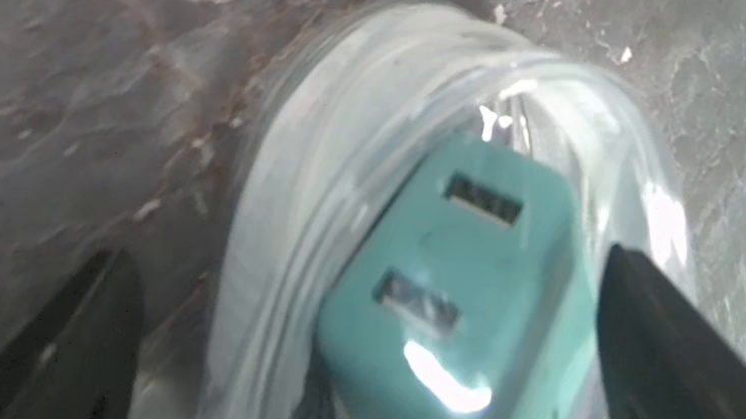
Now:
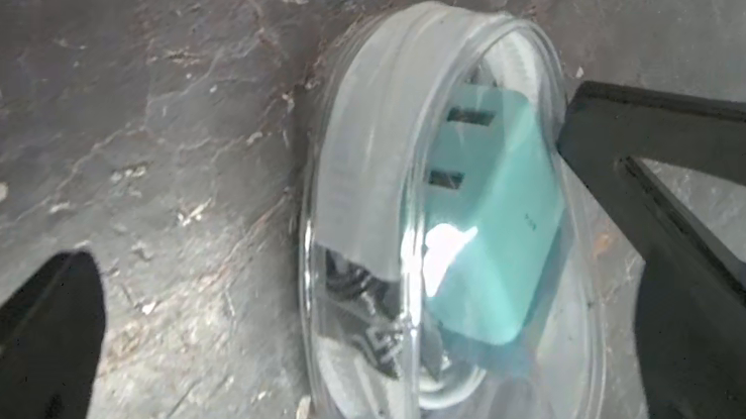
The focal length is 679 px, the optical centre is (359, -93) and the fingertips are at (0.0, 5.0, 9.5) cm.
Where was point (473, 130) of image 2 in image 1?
[486, 225]
